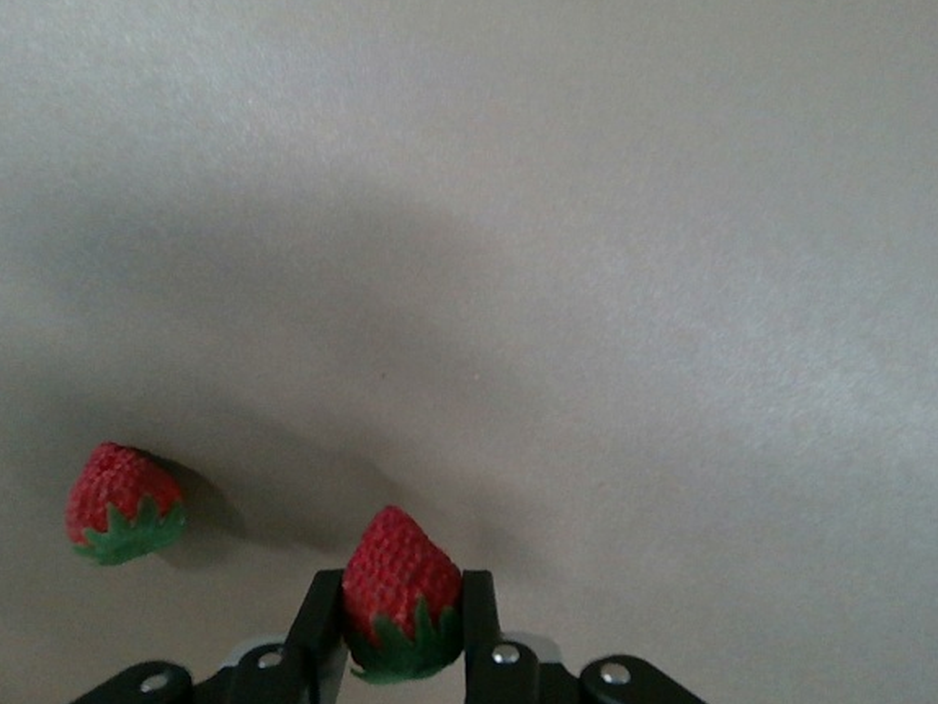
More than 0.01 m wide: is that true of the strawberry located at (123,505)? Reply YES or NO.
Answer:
YES
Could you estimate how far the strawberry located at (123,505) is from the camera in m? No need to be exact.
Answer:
0.17 m
